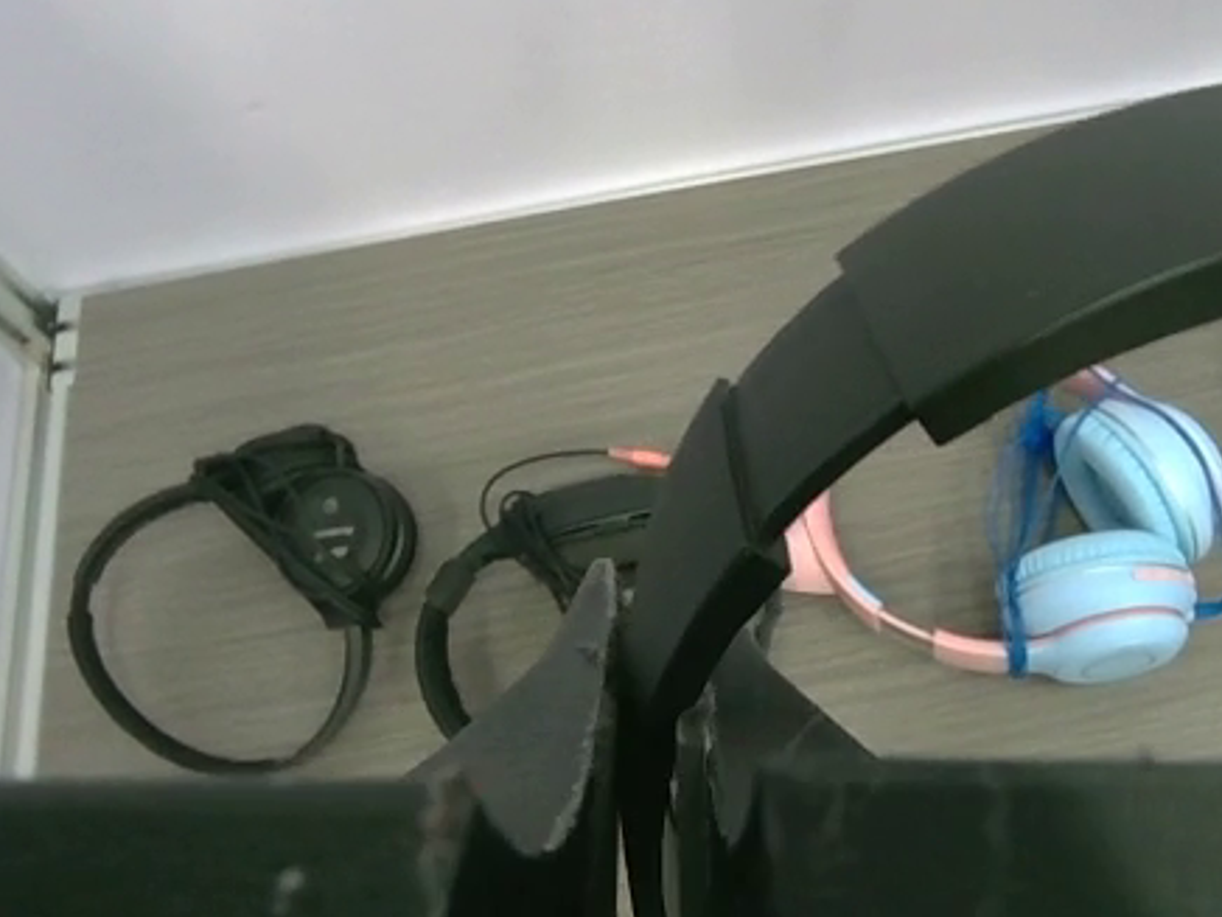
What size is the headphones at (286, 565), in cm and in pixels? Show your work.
Physical span ~ 17.4 cm
Edge pixels: (125, 727), (375, 477)
Span in pixels = sqrt((375 - 125)**2 + (727 - 477)**2) = 354 px
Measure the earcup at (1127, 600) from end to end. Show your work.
Physical span ~ 7.9 cm
Edge pixels: (1020, 625), (1193, 586)
Span in pixels = sqrt((1193 - 1020)**2 + (625 - 586)**2) = 177 px
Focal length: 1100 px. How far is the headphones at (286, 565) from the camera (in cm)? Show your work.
Distance from the camera = focal length * physical span / span in pixels = 1100 * 17.4 / 354 = 54.1 cm
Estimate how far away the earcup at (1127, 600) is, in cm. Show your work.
Distance from the camera = focal length * physical span / span in pixels = 1100 * 7.9 / 177 = 49.1 cm
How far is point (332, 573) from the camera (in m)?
0.543
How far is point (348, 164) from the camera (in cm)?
64.7
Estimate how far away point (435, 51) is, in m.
0.584
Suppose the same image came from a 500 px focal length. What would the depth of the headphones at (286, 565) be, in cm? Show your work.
Distance from the camera = focal length * physical span / span in pixels = 500 * 17.4 / 354 = 24.6 cm
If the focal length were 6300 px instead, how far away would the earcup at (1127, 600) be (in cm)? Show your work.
Distance from the camera = focal length * physical span / span in pixels = 6300 * 7.9 / 177 = 281.2 cm
